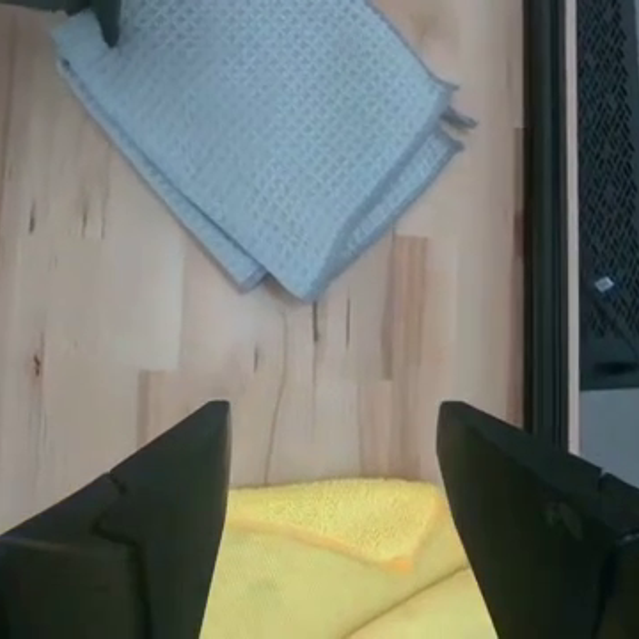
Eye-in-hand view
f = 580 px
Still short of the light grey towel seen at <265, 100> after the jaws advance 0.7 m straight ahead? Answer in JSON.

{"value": false}

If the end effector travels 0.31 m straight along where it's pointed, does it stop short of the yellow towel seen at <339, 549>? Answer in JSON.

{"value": false}

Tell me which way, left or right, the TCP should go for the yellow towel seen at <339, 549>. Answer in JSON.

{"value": "right"}

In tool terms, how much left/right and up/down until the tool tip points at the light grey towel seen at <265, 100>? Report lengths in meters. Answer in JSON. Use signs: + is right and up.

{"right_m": -0.021, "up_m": 0.060}

